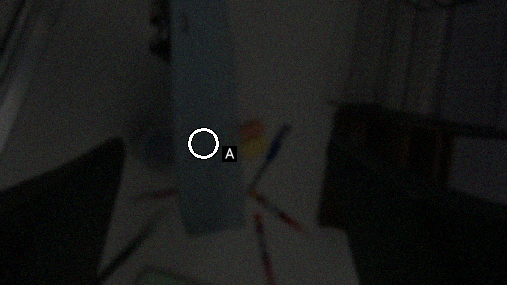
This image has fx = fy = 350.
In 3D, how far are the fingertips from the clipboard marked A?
About 3.7 cm from the clipboard marked A.
